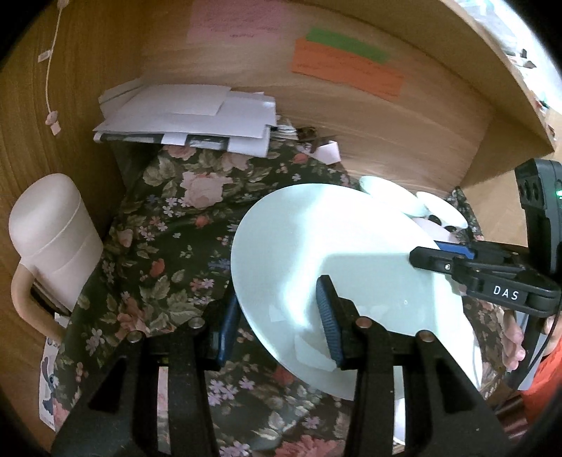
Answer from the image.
Along the camera's viewing axis, pixel x=289, y=401 is 0.14 m out.
Along the optical axis, the floral cloth at pixel x=169, y=246 is offset behind pixel x=432, y=315 by 0.12 m.
Judging by eye, pixel x=377, y=156 is 0.40 m from the camera.
